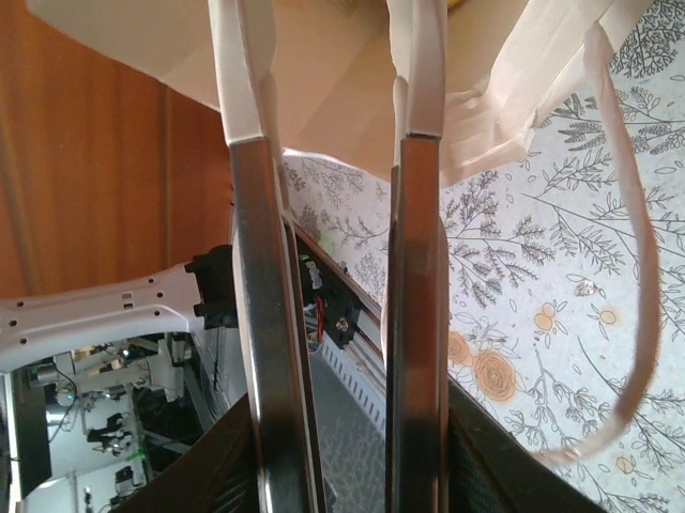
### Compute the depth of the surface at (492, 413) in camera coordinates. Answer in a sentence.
The distance from the camera to the surface at (492, 413) comes out to 12.8 inches.

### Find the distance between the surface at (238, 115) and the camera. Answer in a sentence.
The distance from the camera to the surface at (238, 115) comes out to 3.1 inches.

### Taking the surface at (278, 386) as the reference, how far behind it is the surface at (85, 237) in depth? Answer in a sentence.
Behind the surface at (278, 386), at a greater camera distance, sits the surface at (85, 237), by 23.5 inches.

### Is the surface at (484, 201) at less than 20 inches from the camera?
yes

